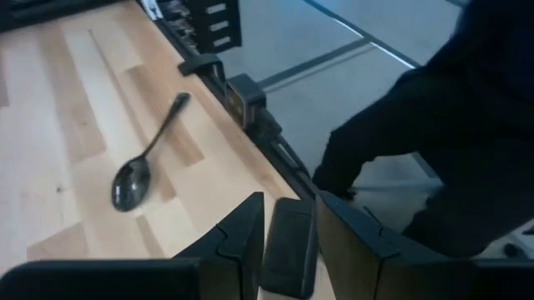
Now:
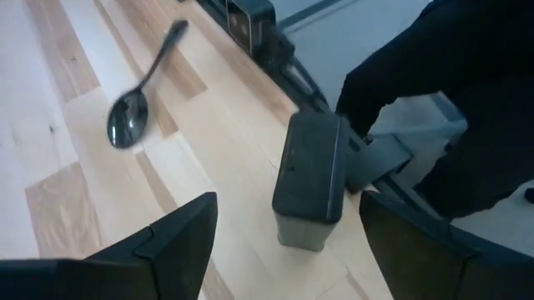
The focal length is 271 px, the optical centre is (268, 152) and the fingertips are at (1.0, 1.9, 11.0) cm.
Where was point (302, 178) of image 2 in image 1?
[283, 258]
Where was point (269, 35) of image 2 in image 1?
[260, 116]
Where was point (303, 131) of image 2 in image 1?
[284, 217]
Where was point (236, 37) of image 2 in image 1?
[232, 113]
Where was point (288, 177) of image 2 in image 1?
[271, 258]
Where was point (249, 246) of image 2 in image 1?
out of view
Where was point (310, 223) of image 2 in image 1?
[288, 297]
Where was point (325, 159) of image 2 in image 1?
[302, 242]
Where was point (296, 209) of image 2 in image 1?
[277, 286]
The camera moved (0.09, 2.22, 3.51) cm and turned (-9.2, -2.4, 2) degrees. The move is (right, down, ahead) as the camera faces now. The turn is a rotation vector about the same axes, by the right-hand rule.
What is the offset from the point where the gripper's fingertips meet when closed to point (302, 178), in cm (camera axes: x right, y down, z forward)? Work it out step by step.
Match in image 1: (283, 258)
Lens distortion: small
Corrected for the turn = (283, 258) rotated by (9.2, 2.4, -2) degrees = (296, 210)
Disparity in y = 210 - 178 = 32 px
Pixels from centre = 210 - 152 = 58 px
Depth = (focal length * move down - pixels from centre * move ahead) / disparity = (271 * 2.22 - 58 * 3.51) / 32 = (601.62 - 203.58) / 32 = 398.04 / 32 = 12.4 cm
Right of the camera = (x - centre x) * depth / focal length = (302 - 268) * 12.4 / 271 = 1.6 cm
Down from the camera = (y - centre y) * depth / focal length = (178 - 152) * 12.4 / 271 = 1.2 cm
Offset = (right, down, depth) - fingertips = (1.6, 1.2, 12.4) - (1.0, 1.9, 11.0) = (0.6, -0.7, 1.4) cm
Is that point where the fingertips would close? no
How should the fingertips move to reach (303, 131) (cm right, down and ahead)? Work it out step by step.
Match in image 1: (284, 217)
Lens distortion: small
Corrected for the turn = (284, 217) rotated by (9.2, 2.4, -2) degrees = (296, 172)
Disparity in y = 172 - 131 = 41 px
Pixels from centre = 172 - 152 = 20 px
Depth = (focal length * move down - pixels from centre * move ahead) / disparity = (271 * 2.22 - 20 * 3.51) / 41 = (601.62 - 70.2) / 41 = 531.42 / 41 = 13.0 cm
Right of the camera = (x - centre x) * depth / focal length = (303 - 268) * 13.0 / 271 = 1.7 cm
Down from the camera = (y - centre y) * depth / focal length = (131 - 152) * 13.0 / 271 = -1.0 cm
Offset = (right, down, depth) - fingertips = (1.7, -1.0, 13.0) - (1.0, 1.9, 11.0) = (0.7, -2.9, 2.0) cm
Is that point where the fingertips would close? no
